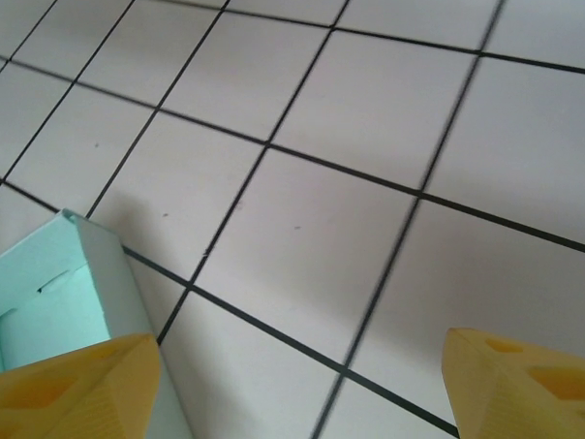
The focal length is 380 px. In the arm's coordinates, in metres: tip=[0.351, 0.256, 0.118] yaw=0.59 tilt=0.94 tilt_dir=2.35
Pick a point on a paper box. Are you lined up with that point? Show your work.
Paper box: at (48, 294)
Going straight down, the gripper lands at: (352, 373)
Error right in the picture ~ -0.195 m
Error up in the picture ~ 0.052 m
Picture right, in the arm's axes = (cos(yaw), sin(yaw)) = (cos(0.59), sin(0.59)) = (0.831, 0.556)
Picture up, in the arm's axes = (-sin(yaw), cos(yaw)) = (-0.556, 0.831)
Move = error right * picture right + error up * picture up = -0.195 * (0.831, 0.556) + 0.052 * (-0.556, 0.831) = (-0.191, -0.065) m
New position = tip + move = (0.351, 0.256) + (-0.191, -0.065) = (0.160, 0.191) m
Distance to move = sqrt((-0.191)**2 + (-0.065)**2) = 0.202 m
Lined up (within 0.02 m)? 0.202 >= 0.02, so no
